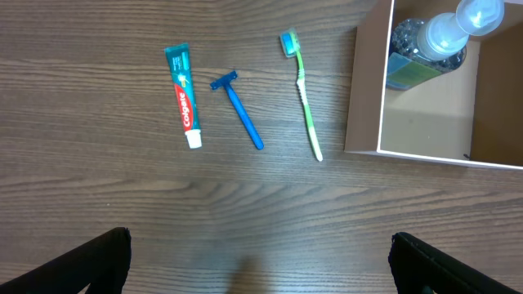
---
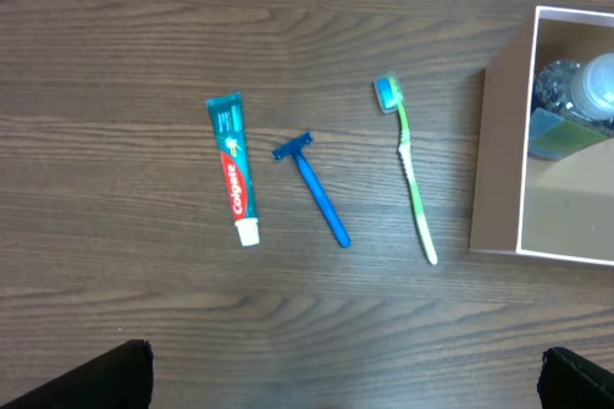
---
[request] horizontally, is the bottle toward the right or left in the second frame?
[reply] right
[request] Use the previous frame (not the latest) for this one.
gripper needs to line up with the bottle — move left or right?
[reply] right
